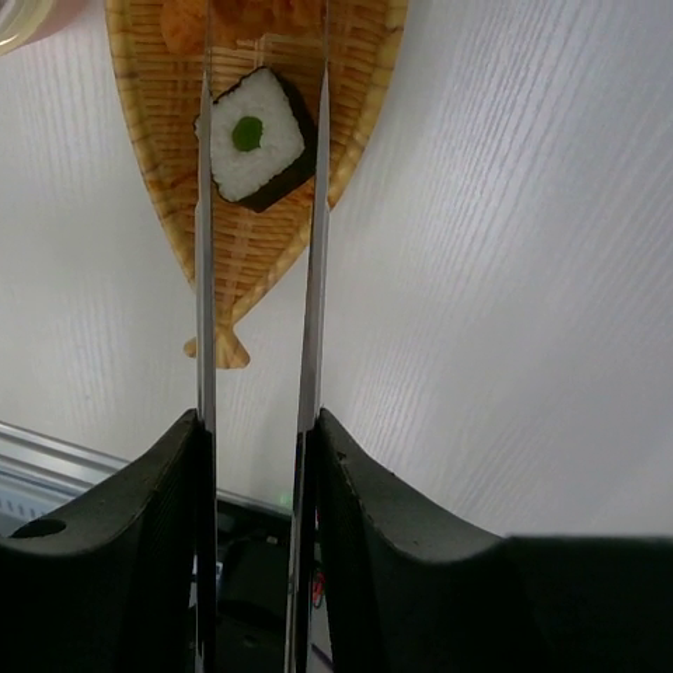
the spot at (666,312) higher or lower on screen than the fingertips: Higher
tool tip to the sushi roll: 4.5 in
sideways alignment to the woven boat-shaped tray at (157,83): Left by 1.6 in
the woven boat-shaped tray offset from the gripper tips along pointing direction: 5.5 in
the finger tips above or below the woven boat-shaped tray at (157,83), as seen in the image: Below
